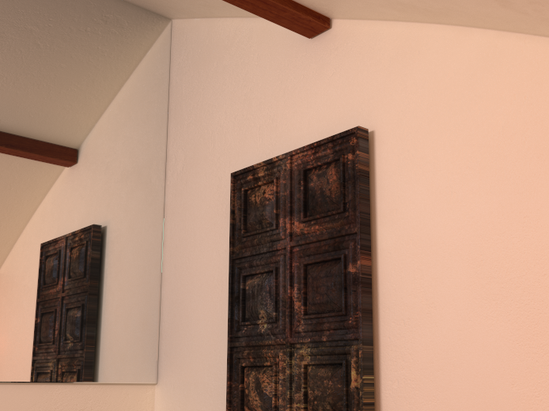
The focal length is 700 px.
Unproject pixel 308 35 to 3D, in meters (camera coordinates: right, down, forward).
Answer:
(0.12, -0.59, 2.52)

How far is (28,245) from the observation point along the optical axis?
2.64 m

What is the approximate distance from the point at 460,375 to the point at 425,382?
0.12 metres

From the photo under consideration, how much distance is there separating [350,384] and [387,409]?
0.41 feet

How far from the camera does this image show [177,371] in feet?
9.08

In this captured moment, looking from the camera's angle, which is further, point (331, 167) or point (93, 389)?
point (93, 389)

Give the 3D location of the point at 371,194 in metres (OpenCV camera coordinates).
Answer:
(0.30, -0.03, 2.15)

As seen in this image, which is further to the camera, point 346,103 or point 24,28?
point 24,28

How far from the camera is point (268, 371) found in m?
2.26

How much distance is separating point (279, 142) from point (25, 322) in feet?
3.75

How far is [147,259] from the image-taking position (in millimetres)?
2957

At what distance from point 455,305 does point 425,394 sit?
0.83ft

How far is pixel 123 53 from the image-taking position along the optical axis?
3.14 m

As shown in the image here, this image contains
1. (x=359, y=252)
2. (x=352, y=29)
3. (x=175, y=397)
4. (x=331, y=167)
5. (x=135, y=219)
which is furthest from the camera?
(x=135, y=219)

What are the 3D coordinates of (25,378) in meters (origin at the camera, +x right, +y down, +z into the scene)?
(-0.91, 0.63, 2.52)

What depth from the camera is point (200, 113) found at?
3012mm

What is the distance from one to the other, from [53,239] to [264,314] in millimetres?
932

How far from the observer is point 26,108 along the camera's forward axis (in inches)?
109

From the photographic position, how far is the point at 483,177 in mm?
1852

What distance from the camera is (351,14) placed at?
7.66 feet

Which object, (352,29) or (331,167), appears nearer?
(331,167)

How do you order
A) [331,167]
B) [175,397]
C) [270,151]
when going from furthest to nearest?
[175,397]
[270,151]
[331,167]

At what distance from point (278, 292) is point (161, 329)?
0.82 m
